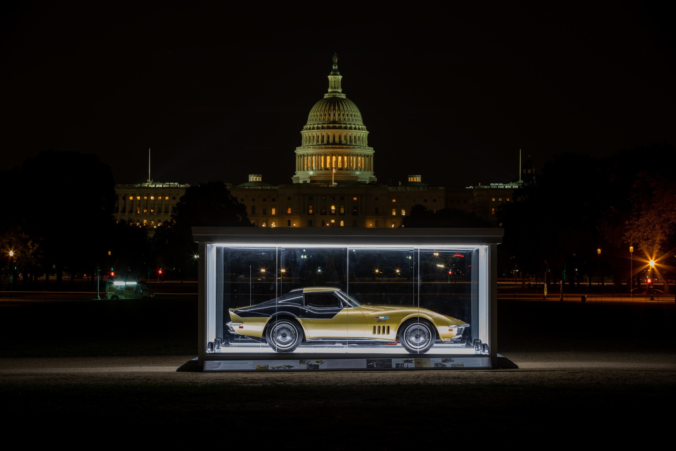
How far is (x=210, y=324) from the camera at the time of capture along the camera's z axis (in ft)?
63.3

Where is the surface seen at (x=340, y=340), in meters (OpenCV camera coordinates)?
(0.05, 2.46, 19.39)

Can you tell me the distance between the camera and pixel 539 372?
18422mm

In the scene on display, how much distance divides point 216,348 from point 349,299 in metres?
3.02

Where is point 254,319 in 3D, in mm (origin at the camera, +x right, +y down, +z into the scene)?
(-1795, 2017, 19406)

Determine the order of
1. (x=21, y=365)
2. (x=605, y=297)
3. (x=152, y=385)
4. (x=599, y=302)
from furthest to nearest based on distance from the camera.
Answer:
1. (x=605, y=297)
2. (x=599, y=302)
3. (x=21, y=365)
4. (x=152, y=385)

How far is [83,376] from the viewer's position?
18062 millimetres

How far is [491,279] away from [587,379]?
293 centimetres

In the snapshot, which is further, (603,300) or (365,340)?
(603,300)

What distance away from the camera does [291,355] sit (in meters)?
19.2

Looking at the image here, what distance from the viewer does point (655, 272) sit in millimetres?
74500

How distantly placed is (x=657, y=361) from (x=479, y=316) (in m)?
4.60

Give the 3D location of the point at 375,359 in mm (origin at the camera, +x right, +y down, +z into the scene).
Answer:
(794, 2873, 19406)

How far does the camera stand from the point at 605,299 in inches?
2292

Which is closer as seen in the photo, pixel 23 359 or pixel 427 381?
pixel 427 381

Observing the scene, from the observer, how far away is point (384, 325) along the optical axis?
19.4m

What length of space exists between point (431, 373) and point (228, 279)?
4784 millimetres

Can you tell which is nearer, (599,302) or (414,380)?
(414,380)

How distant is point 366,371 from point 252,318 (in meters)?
2.79

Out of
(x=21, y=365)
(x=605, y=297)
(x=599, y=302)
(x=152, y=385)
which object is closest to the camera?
(x=152, y=385)

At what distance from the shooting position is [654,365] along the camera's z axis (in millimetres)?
19859

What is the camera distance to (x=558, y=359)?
834 inches

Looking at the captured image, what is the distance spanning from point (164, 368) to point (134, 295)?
4185cm
